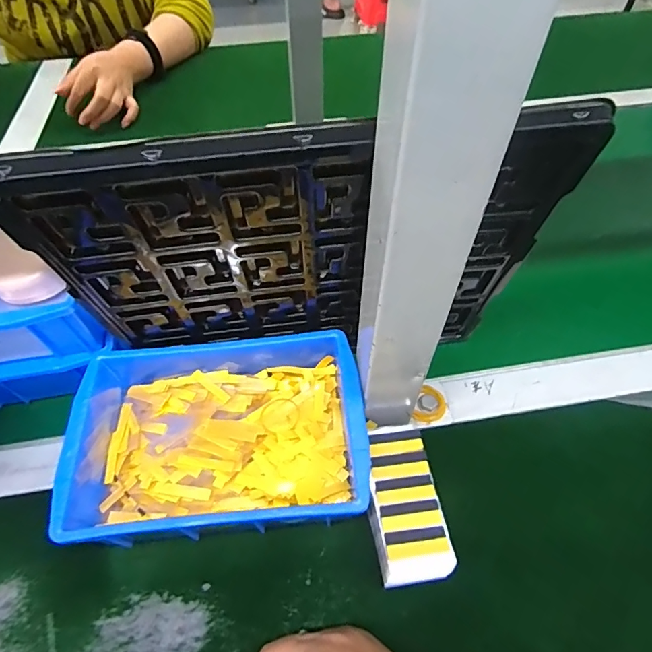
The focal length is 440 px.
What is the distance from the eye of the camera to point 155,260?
0.253 m

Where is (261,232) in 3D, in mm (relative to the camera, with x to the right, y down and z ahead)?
(-37, -53, 250)

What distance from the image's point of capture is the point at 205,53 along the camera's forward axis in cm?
79.4

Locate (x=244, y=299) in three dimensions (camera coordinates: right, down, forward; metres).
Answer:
(-0.056, -0.018, 0.305)

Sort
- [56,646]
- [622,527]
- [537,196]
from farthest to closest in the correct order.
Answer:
[622,527] > [56,646] > [537,196]

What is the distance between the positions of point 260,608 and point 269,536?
44 millimetres

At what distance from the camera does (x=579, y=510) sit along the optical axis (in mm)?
328

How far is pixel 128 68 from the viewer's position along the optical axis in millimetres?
668

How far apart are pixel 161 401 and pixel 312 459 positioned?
0.424 feet

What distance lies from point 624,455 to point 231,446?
0.305 meters

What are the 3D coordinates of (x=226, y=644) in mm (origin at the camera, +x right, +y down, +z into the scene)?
(-64, 205, 282)

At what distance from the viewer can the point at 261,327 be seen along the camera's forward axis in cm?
34.6

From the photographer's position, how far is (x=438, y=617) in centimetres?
28.9

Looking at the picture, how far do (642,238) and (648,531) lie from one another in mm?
306

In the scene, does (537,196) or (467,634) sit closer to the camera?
(537,196)

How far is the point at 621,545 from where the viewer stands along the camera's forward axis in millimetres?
310

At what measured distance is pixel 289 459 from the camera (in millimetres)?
313

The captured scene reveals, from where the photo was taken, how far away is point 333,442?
0.323 metres

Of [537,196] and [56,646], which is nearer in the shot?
[537,196]

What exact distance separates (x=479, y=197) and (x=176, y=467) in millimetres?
264

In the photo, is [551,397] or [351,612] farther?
[551,397]

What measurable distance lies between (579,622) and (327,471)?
0.190 meters

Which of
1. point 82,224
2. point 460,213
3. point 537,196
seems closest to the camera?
point 460,213
